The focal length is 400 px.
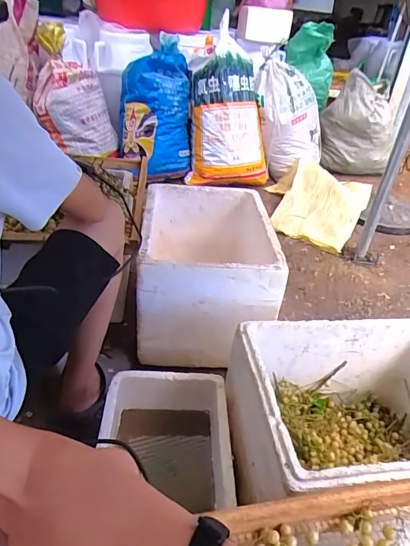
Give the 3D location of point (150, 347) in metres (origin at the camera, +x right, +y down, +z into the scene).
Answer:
(-0.141, 0.193, 1.046)

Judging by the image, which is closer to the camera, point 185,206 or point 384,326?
point 384,326

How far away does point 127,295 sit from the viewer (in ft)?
4.010

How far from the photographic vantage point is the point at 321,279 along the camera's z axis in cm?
149.5

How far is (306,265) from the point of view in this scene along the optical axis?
1581 millimetres

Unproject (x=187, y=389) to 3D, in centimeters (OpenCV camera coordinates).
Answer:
(-3.9, 26.3, 90.9)

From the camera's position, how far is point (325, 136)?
7.449ft

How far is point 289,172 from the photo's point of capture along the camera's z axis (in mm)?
2164

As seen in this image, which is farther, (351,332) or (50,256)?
(351,332)

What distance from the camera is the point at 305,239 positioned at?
1735 millimetres

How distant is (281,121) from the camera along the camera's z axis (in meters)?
2.011

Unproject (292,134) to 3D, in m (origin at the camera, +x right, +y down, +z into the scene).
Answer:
(0.443, -0.702, 2.048)

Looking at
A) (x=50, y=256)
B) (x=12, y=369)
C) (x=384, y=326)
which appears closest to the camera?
(x=12, y=369)

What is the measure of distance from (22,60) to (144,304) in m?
1.285

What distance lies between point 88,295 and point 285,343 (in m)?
0.434

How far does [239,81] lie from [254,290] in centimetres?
128.9

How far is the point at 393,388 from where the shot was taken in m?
1.038

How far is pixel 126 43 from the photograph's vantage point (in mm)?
1917

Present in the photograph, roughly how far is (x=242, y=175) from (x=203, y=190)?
789 millimetres

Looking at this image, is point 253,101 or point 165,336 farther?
point 253,101

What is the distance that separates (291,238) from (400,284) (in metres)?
0.477

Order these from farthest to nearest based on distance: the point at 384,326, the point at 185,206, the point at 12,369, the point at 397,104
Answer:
the point at 397,104 → the point at 185,206 → the point at 384,326 → the point at 12,369

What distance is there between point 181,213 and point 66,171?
71.5 cm
